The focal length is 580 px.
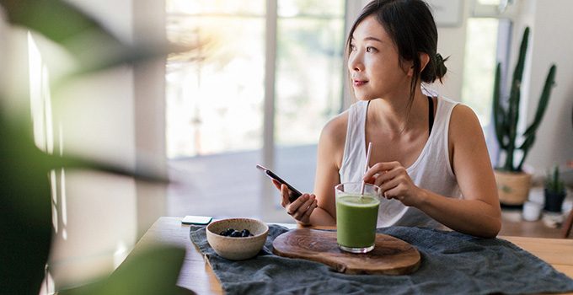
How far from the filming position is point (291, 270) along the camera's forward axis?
1066 millimetres

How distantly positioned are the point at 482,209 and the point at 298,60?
2.46m

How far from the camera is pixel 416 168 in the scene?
5.02 feet

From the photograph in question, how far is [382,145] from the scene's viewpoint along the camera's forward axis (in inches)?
62.8

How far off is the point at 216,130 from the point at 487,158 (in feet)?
9.23

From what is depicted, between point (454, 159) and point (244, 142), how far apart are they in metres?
2.84

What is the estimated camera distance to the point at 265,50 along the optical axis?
3500 millimetres

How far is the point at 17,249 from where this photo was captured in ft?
0.85

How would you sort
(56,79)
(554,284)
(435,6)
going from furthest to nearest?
(435,6)
(554,284)
(56,79)

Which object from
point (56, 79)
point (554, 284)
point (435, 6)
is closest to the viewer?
point (56, 79)

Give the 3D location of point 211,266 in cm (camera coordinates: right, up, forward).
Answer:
(-14, -22, 107)

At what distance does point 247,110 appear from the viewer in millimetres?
3828

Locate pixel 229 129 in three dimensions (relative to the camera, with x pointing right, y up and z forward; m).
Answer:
(-0.40, 0.13, 4.07)

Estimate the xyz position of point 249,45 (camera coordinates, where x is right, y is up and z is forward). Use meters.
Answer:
(-0.23, 0.62, 3.50)

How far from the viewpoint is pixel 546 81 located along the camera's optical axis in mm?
3521

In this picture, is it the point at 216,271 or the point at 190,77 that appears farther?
the point at 216,271

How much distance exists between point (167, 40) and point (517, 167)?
366cm

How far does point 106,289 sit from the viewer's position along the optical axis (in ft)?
0.95

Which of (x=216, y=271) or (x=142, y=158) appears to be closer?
(x=142, y=158)

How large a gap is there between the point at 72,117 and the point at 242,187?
14.2ft

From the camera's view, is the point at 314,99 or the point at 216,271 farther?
the point at 314,99

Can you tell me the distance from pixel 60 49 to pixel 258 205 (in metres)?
3.67

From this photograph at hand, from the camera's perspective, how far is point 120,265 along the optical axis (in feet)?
1.00
